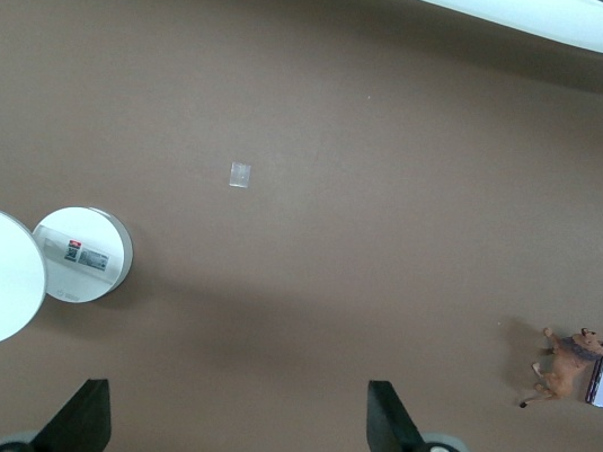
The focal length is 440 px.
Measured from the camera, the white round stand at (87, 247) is 53.2 centimetres away.
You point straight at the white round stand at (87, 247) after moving 21.0 centimetres to the left and 0.2 centimetres up.
